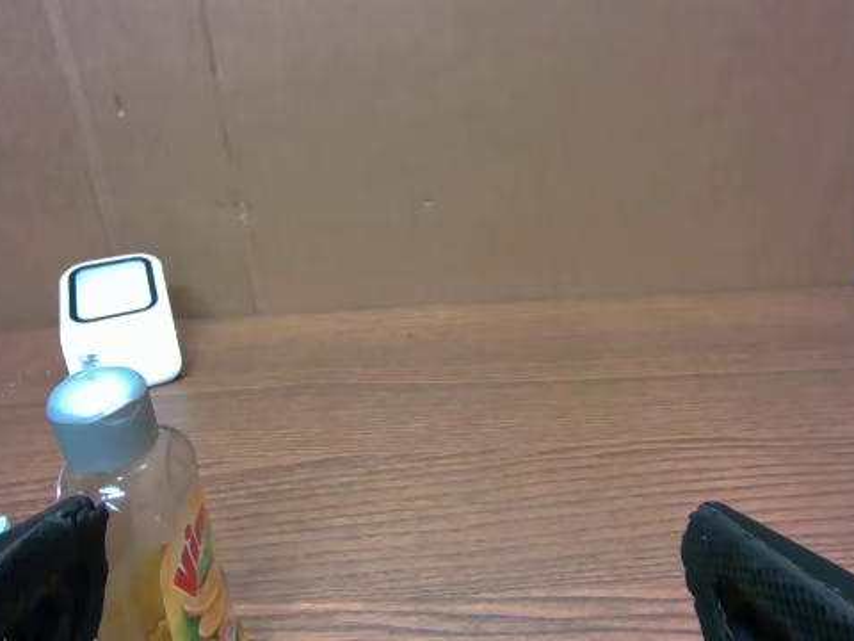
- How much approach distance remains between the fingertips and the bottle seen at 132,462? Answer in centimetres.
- 8.0 cm
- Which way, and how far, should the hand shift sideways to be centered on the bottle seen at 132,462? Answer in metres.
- left by 0.092 m
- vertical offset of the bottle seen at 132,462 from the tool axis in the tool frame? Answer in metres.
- down by 0.051 m
